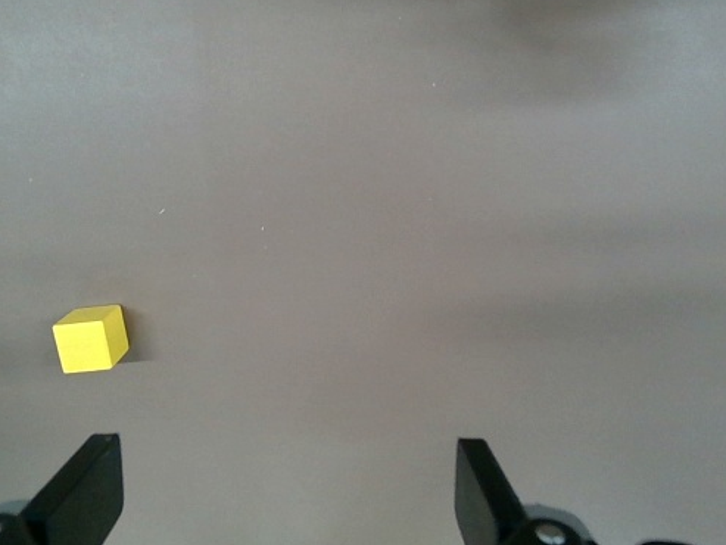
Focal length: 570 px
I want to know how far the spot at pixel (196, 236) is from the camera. 21.7 inches
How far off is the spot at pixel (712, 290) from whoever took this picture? 23.0 inches
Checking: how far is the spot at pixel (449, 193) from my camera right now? 21.6 inches
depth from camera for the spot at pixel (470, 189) 21.5 inches
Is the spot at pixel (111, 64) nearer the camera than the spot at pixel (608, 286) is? Yes
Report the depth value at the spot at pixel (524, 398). 24.0 inches
